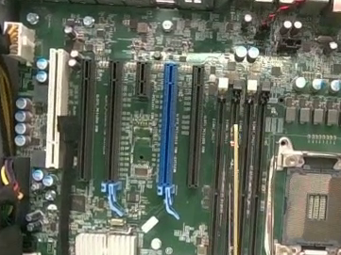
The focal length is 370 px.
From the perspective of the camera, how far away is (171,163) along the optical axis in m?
0.280

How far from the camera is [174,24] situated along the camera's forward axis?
0.289 metres

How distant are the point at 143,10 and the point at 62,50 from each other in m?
0.066

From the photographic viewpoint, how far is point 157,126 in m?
0.286

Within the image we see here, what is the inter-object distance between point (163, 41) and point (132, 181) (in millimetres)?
109

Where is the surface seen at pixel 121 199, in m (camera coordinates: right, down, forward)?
(-0.037, 0.056, 0.286)

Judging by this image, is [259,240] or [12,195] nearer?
[12,195]

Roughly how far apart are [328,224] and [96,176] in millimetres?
181

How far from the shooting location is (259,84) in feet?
0.909

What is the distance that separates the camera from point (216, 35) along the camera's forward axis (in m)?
0.285

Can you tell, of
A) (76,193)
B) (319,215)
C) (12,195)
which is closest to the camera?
(12,195)

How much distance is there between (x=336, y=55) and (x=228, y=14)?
0.287 ft

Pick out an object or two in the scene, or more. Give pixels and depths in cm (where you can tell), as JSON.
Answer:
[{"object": "motherboard", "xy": [145, 143], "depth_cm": 28.6}, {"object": "ram", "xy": [235, 199]}, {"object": "empty processor socket", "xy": [316, 209], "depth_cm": 27.0}]

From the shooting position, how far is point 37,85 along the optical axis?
11.45 inches

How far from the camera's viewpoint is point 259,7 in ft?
0.917

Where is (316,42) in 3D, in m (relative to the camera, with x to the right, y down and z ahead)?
(0.109, -0.064, 0.277)

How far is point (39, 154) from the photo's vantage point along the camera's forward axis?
0.289 meters

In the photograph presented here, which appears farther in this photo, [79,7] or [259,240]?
[79,7]
